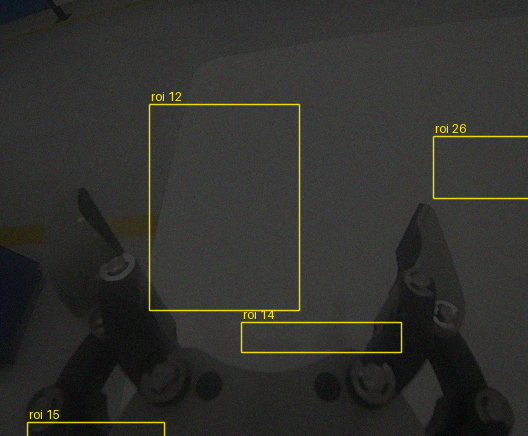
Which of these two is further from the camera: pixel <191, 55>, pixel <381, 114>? Pixel <191, 55>.
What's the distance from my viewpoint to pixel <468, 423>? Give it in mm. 65 mm.
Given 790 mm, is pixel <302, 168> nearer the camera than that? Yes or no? Yes.
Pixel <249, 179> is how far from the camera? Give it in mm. 361 mm.
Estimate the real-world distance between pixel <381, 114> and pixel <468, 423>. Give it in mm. 382 mm.
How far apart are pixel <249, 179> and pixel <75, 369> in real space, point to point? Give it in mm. 298 mm.
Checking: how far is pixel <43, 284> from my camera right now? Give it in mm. 1168 mm.
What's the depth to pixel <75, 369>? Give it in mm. 80 mm.
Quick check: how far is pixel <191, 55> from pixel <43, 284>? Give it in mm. 1596 mm.
